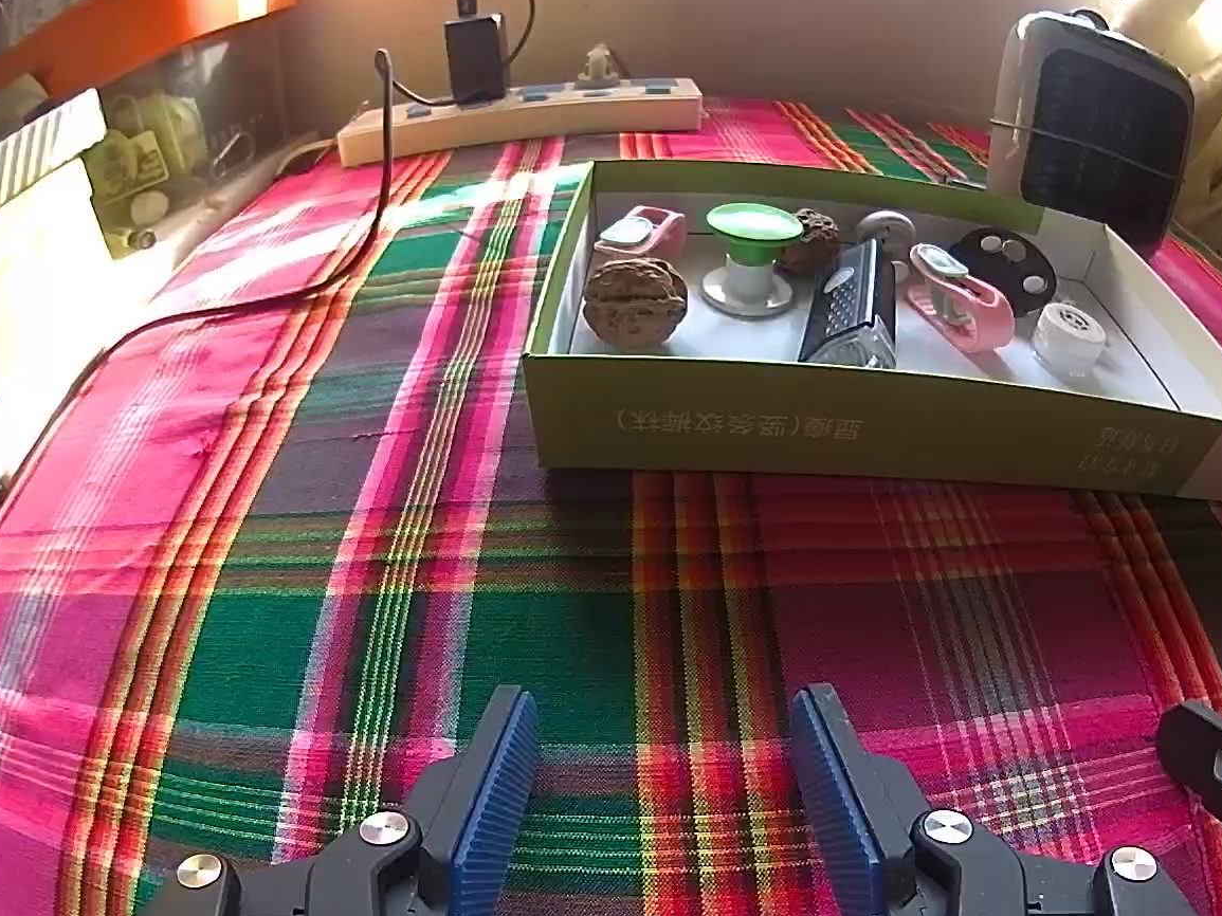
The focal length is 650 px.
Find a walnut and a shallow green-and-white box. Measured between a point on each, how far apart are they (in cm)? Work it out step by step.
Walnut: pixel (634, 300), depth ≈ 18.5 cm
Shallow green-and-white box: pixel (875, 438), depth ≈ 15.6 cm
Gap across the image ≈ 7.6 cm
Depth gap = 18.5 - 15.6 = 2.9 cm
Distance = √(gap across the image² + depth gap²) = √(7.6² + 2.9²) = 8.1 cm
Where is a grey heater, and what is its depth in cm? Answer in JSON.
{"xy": [1097, 136], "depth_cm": 23.5}
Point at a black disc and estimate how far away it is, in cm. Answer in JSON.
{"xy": [1007, 263], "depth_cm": 22.0}
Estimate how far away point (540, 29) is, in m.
0.443
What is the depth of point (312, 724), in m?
0.124
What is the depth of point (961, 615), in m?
0.143
